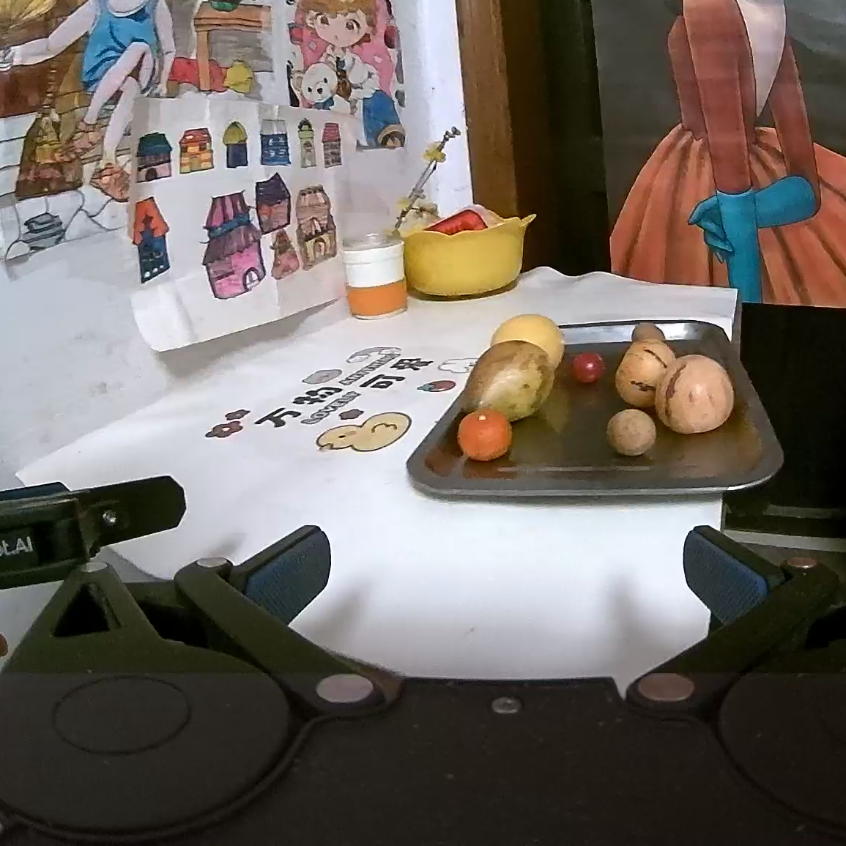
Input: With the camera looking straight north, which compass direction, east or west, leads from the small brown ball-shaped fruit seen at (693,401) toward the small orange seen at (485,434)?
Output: West
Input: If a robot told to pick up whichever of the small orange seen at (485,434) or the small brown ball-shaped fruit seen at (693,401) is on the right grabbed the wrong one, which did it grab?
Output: The small orange
